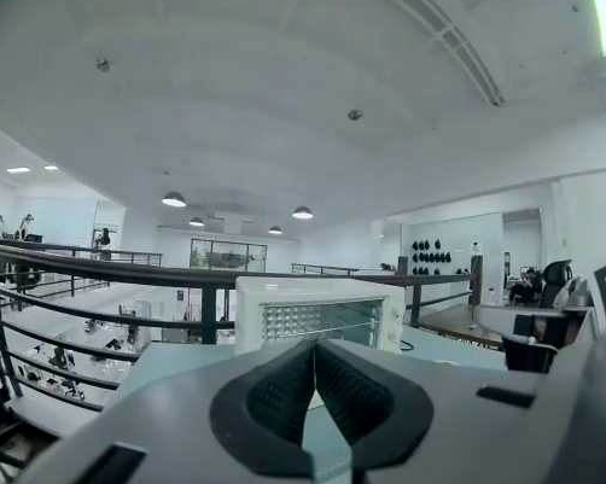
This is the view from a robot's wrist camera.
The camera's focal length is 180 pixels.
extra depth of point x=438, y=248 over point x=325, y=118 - 4.0 feet
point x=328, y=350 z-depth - 0.3 feet
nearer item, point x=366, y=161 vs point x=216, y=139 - point x=216, y=139
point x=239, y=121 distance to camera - 9.2 feet
